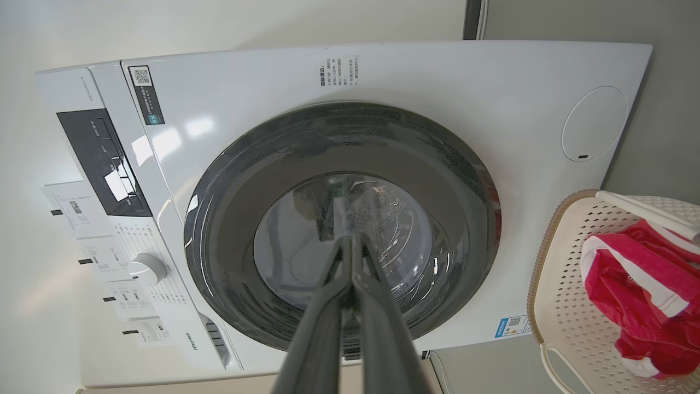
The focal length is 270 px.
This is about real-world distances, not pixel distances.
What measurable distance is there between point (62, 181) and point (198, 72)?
33.7 centimetres

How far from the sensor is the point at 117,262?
1.637 ft

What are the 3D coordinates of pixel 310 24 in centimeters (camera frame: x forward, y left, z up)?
(74.8, 10.9, 55.1)

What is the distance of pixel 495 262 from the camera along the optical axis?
50.9 cm

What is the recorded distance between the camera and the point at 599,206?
15.00 inches

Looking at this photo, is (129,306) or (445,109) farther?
(129,306)

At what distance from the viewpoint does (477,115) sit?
388 millimetres

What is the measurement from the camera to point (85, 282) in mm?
532

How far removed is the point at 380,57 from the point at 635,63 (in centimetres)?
39.6

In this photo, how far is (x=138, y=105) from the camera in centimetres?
35.9

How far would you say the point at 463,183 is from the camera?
15.71 inches

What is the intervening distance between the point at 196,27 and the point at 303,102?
62.1cm

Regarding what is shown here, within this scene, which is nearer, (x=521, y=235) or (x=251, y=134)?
(x=251, y=134)

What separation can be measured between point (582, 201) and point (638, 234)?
0.304 ft

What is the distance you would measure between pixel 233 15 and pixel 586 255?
0.977m

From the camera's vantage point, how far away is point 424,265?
482 mm

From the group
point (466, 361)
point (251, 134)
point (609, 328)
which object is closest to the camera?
point (251, 134)

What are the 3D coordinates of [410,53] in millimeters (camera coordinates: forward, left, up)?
(345, -81, 214)

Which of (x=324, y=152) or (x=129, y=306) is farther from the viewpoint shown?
(x=129, y=306)

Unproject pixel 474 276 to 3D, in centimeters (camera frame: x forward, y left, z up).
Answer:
(46.6, -22.1, -10.3)

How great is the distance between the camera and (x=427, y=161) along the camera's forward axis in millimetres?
379

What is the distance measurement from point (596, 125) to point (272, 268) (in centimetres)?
58.9

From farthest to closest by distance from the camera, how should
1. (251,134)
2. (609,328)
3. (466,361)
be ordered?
1. (466,361)
2. (609,328)
3. (251,134)
